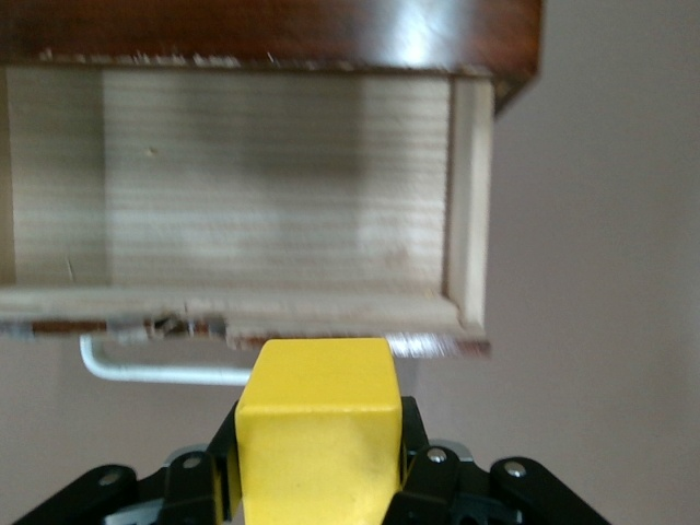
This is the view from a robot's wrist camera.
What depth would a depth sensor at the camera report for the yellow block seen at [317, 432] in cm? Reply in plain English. Judging by eye, the yellow block seen at [317, 432] is 12.5 cm from the camera.
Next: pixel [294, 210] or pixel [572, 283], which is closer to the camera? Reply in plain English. Depth-wise, of pixel [294, 210] and pixel [572, 283], the nearer is pixel [294, 210].
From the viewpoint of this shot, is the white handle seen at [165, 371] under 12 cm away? no
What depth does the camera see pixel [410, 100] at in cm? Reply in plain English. The depth of pixel [410, 100] is 27.3 cm.
